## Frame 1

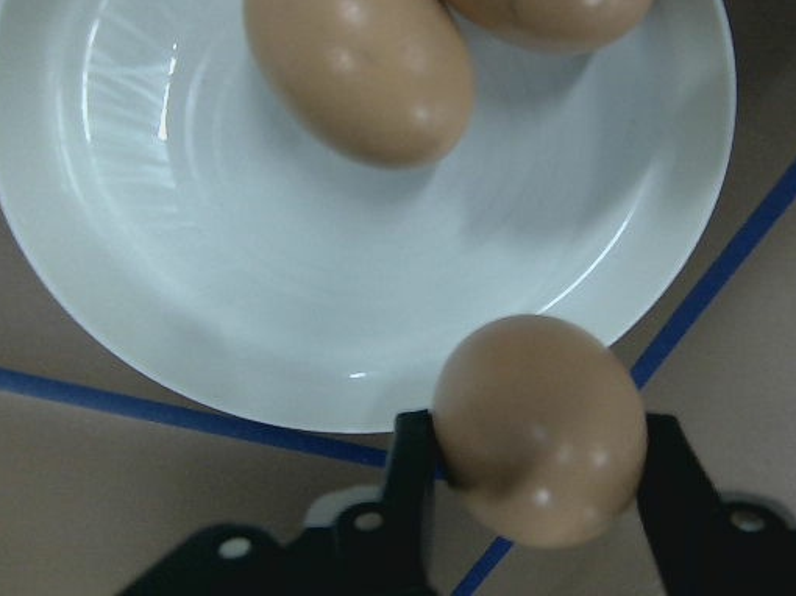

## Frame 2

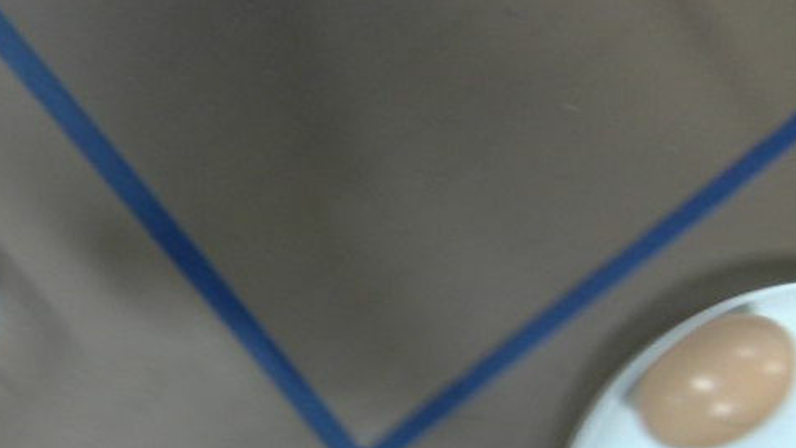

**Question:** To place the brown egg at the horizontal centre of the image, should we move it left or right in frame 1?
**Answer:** left

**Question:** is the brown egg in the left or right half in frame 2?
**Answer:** right

